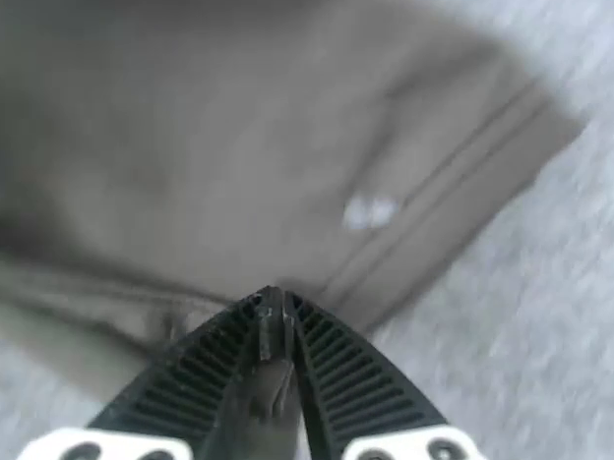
Please report the distance between the lens and the olive shirt seen at x=236, y=141.

6 inches.

For this image, determine the depth of pixel x=506, y=233.

7 inches.

how far is it pixel x=506, y=233 to the olive shirt seen at x=236, y=141

4 inches.

When you look at this picture and think about how far things are from the camera, which would you say is nearer, pixel x=312, y=282 or pixel x=502, y=307?

Pixel x=312, y=282.

Can you see whether pixel x=164, y=432 or pixel x=105, y=206 is farther from the camera?

Pixel x=105, y=206.

